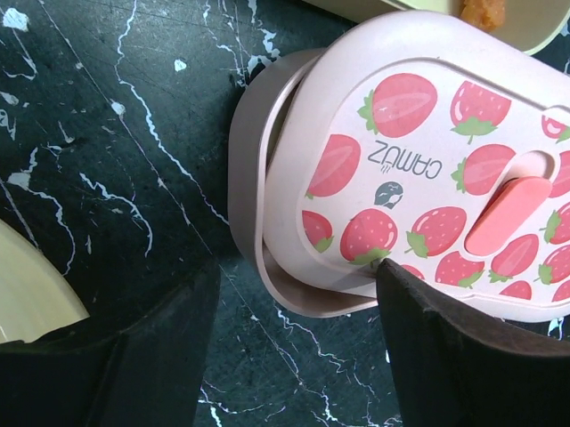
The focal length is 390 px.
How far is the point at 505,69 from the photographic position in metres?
0.113

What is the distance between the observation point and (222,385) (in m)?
0.195

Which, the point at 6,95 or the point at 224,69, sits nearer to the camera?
the point at 6,95

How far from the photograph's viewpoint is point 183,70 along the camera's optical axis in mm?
143

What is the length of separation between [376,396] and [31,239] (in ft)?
0.726

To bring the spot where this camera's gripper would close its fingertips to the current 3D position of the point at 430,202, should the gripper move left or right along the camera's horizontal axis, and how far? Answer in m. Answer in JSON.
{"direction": "right", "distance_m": 0.046}

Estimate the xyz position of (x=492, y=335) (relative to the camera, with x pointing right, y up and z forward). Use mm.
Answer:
(40, -23, 71)

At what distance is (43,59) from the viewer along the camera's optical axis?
0.409ft

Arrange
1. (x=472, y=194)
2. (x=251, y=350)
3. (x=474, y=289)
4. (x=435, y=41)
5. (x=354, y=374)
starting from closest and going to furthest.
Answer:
(x=435, y=41) → (x=472, y=194) → (x=474, y=289) → (x=251, y=350) → (x=354, y=374)

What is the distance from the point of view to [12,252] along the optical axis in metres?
0.114

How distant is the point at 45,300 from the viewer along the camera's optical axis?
127 millimetres

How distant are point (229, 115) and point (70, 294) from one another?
8.5 centimetres

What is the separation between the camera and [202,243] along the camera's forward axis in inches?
6.57

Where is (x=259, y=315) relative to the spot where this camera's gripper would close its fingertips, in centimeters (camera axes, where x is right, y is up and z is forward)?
(-1.7, -3.2, 4.3)

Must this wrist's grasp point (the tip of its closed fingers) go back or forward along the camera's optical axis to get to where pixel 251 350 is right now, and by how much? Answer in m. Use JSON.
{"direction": "forward", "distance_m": 0.047}

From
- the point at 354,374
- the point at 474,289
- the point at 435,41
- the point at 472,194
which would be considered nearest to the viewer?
the point at 435,41

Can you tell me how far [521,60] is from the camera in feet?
0.373

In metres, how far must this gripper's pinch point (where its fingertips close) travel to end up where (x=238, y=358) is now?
0.076

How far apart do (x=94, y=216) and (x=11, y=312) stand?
0.042 meters

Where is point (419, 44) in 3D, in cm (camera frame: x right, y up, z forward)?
(3.8, 4.7, 10.5)

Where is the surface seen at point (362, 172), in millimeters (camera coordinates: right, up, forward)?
(24, 13, 121)

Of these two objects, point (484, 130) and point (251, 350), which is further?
point (251, 350)

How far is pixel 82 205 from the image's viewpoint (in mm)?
142

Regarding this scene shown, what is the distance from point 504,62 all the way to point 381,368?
20.0 cm

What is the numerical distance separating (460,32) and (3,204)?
0.154 meters

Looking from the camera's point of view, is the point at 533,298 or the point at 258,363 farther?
the point at 258,363

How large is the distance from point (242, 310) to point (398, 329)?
0.093 m
